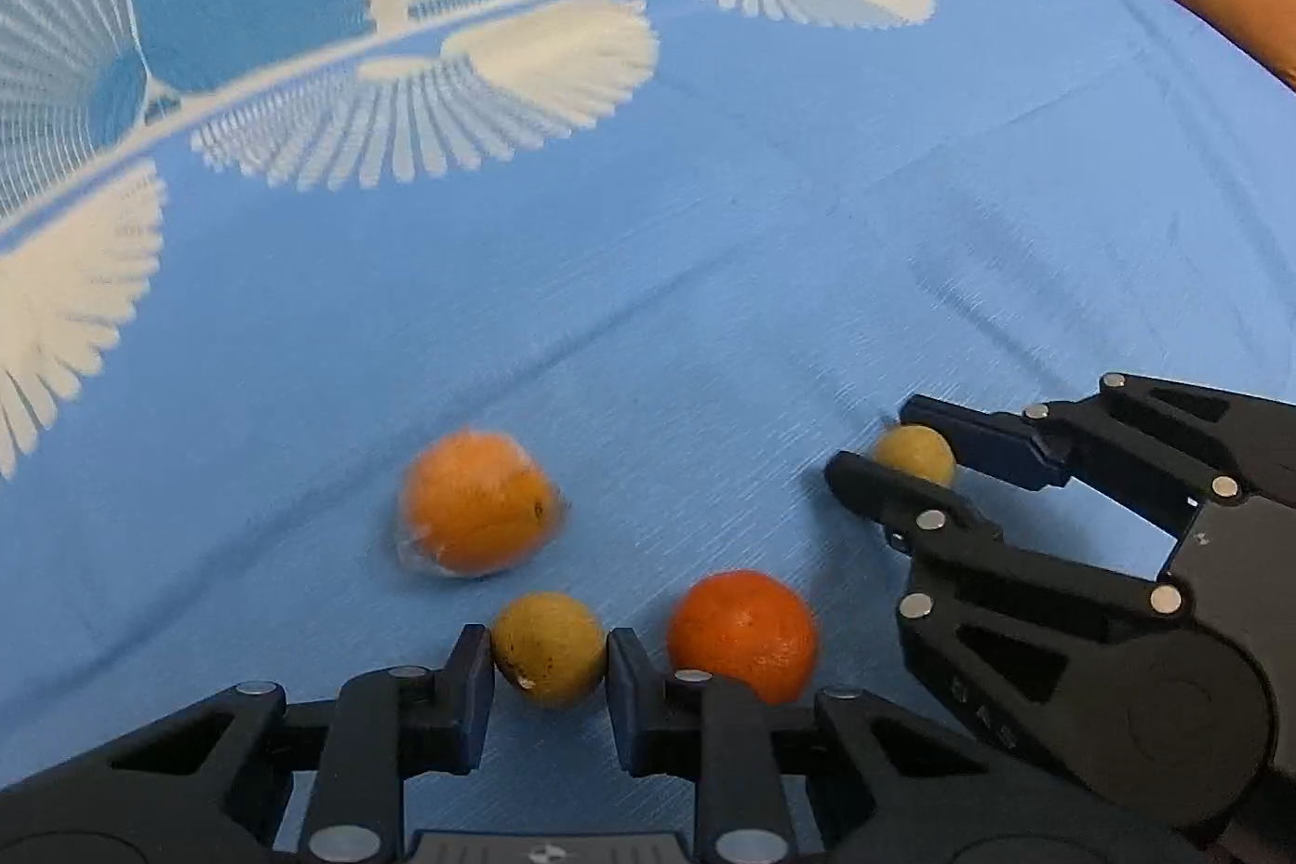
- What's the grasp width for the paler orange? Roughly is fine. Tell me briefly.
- 0.04 m or so.
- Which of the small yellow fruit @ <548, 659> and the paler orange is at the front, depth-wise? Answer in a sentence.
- The small yellow fruit is in front.
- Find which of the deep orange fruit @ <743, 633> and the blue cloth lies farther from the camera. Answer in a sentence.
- The more distant is the blue cloth.
